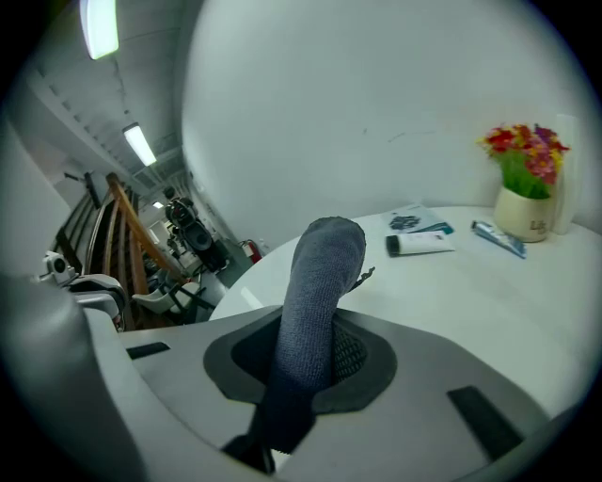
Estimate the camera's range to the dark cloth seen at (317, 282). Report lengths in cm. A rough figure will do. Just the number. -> 9
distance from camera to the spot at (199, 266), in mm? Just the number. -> 2991
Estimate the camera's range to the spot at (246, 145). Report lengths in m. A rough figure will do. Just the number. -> 0.65
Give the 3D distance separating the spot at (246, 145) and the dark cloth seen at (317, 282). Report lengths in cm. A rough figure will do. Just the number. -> 83
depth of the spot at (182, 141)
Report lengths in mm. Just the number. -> 1637
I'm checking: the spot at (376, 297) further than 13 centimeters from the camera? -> yes
